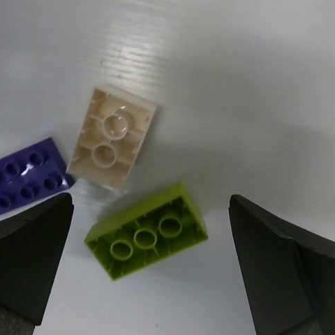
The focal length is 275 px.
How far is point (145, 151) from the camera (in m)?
0.160
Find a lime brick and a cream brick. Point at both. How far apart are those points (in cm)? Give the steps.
Lime brick: pixel (147, 232), depth ≈ 16.1 cm
Cream brick: pixel (112, 138), depth ≈ 13.8 cm
Difference across the image ≈ 5.5 cm
Depth difference = 16.1 − 13.8 = 2.3 cm
Straight-line distance = √(difference across the image² + depth difference²) = √(5.5² + 2.3²) = 6.0 cm
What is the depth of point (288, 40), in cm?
13.8
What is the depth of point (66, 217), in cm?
14.2
